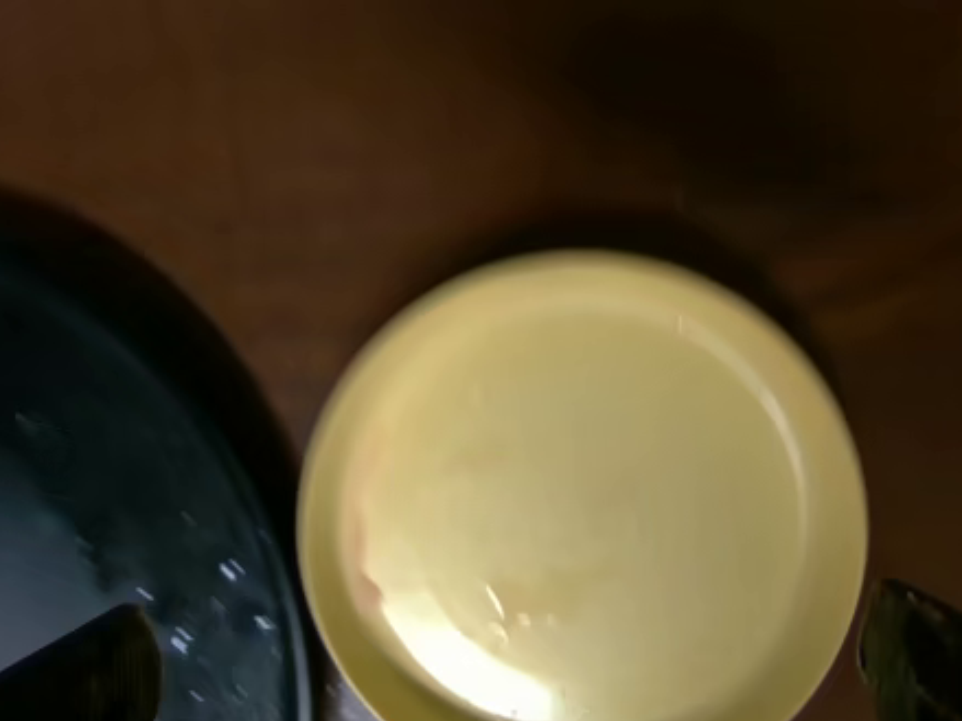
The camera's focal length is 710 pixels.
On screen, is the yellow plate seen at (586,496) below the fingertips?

no

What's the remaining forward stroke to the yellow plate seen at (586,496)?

14.7 centimeters

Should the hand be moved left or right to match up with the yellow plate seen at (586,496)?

right

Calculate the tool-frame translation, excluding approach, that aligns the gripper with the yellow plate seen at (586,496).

right: 3.4 centimeters, then down: 7.0 centimeters

